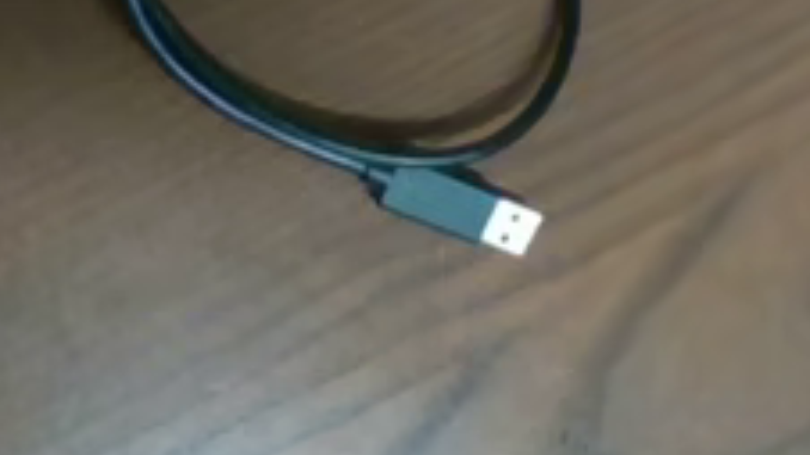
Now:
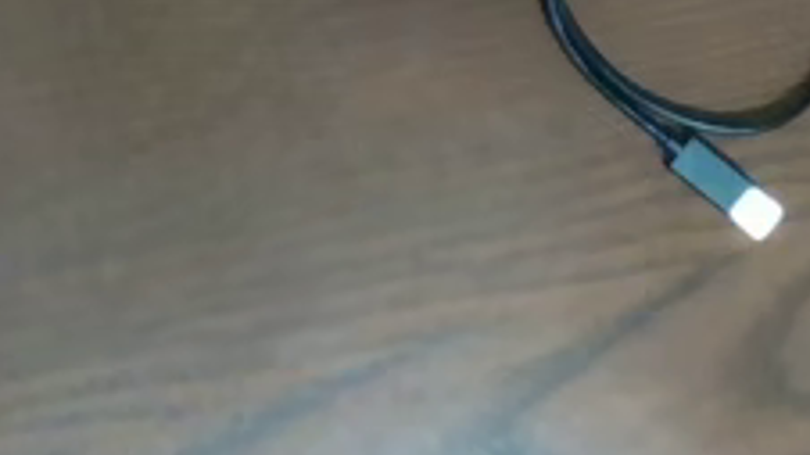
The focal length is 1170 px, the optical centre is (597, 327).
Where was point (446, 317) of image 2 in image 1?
out of view
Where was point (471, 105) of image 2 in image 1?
[86, 247]
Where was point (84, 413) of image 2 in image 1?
out of view
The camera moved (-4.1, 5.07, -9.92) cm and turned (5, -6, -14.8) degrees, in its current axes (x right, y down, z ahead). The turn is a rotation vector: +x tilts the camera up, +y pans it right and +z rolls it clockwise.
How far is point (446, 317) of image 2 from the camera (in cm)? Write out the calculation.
Match in image 1: out of view, so can't triangulate
Estimated depth ≈ 36.9 cm
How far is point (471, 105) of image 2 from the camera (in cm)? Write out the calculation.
Match in image 1: (86, 247)
Lens distortion: small
With the camera's turn undone = (86, 247) rotated by (-5, 6, 14.8) degrees = (250, 242)
Parallax in x = 250 - 471 = -221 px
Pixels from centre = 250 - 597 = -347 px
Depth = (focal length * move right - pixels from centre * move ahead) / parallax = (1170 * (-4.1) - (-347) * (-9.92)) / (-221) = (-4797 - 3442.24) / (-221) = -8239.24 / (-221) = 37.3 cm
